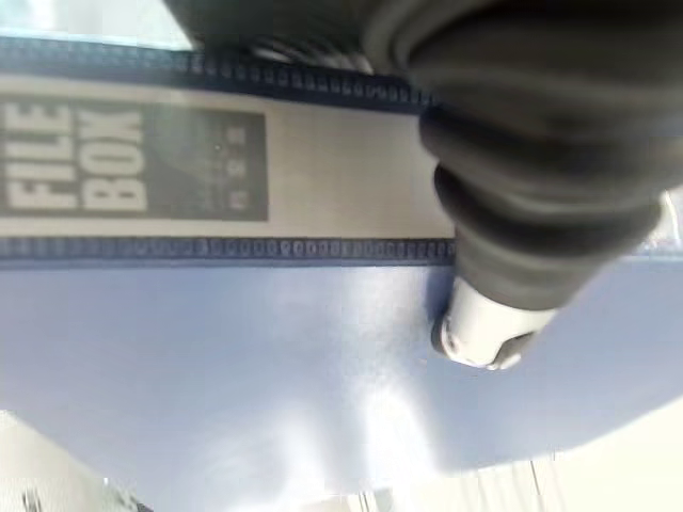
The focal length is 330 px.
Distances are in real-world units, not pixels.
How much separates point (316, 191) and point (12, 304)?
0.07 meters

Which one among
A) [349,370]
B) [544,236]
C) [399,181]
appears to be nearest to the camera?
[544,236]

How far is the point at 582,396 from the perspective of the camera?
17.0 cm

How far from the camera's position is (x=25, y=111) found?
61 millimetres

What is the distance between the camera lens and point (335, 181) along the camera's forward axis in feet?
0.26

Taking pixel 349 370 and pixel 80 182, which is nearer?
pixel 80 182

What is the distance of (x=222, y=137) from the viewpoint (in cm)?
7.2

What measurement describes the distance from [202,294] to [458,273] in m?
0.06

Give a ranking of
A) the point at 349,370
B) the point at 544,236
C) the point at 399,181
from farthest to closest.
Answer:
the point at 349,370 > the point at 399,181 > the point at 544,236

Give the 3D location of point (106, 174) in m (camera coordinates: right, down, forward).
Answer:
(-0.048, -0.020, 0.067)

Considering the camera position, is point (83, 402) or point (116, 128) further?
point (83, 402)

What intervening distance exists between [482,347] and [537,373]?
6.9 centimetres

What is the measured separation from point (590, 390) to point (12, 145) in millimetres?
227

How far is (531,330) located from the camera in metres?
0.09

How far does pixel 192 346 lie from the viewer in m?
0.09

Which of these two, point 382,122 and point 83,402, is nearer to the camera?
point 382,122

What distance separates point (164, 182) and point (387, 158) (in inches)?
1.98

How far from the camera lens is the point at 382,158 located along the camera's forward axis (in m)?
0.08

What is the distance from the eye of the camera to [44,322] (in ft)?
0.25

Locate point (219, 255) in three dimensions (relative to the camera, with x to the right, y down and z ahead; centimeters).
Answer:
(-2.9, -0.4, 7.4)

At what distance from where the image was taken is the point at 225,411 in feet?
0.39

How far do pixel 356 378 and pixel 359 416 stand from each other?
3.1 centimetres

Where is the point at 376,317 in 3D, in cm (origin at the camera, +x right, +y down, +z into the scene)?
(0.8, 1.2, 9.5)
